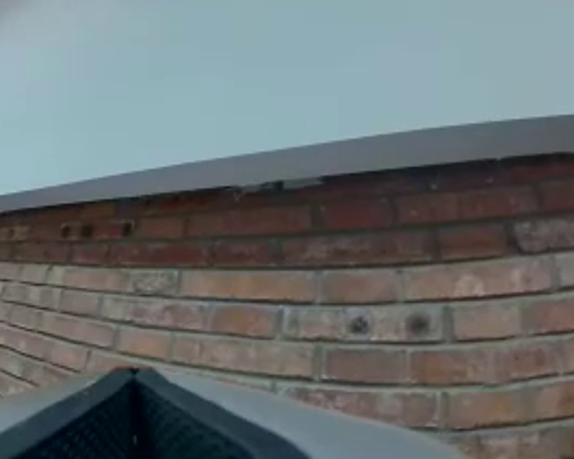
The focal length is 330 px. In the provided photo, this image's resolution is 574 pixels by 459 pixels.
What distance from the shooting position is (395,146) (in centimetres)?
48.3

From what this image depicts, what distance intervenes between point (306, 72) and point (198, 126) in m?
0.20

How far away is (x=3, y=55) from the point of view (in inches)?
35.22

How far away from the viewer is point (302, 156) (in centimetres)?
50.0

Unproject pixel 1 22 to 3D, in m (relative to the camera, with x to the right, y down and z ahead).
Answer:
(-1.406, -1.168, 1.089)

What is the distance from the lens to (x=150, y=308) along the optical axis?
566 mm

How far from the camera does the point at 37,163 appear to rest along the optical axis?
58.3 centimetres

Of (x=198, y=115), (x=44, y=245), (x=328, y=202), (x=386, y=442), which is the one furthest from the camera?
(x=44, y=245)

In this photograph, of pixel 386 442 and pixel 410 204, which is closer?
pixel 386 442

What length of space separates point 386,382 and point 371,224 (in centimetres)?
23.5

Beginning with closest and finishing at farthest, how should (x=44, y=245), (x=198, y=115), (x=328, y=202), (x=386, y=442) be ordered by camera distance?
(x=386, y=442) → (x=198, y=115) → (x=328, y=202) → (x=44, y=245)

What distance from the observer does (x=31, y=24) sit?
922mm

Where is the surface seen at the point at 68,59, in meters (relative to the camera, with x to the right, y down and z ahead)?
(-0.581, -0.506, 0.717)

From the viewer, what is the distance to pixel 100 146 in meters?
0.55

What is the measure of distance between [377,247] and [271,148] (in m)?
0.23

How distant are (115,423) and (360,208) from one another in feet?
1.72

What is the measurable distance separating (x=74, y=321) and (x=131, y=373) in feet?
2.07

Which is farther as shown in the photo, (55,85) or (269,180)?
(55,85)

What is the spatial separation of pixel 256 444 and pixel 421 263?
1.647ft

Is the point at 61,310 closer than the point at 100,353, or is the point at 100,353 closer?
the point at 100,353

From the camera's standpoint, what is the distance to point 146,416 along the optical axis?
0.303ft

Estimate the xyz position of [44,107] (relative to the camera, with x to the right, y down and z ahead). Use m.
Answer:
(-0.609, -0.336, 0.659)

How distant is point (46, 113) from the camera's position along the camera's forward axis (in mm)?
645
